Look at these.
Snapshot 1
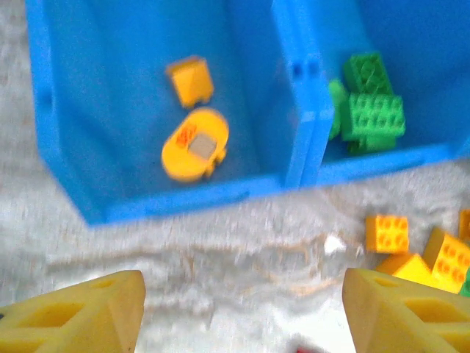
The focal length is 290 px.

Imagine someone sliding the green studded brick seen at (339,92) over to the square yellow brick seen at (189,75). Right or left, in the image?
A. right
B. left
B
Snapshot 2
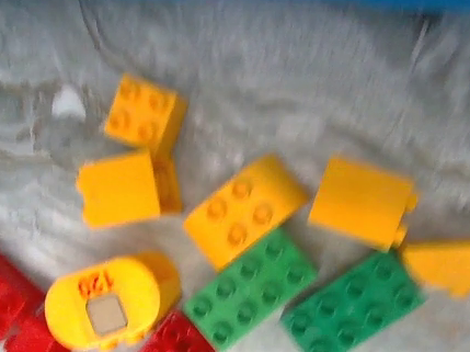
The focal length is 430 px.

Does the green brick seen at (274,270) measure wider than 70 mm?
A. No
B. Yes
A
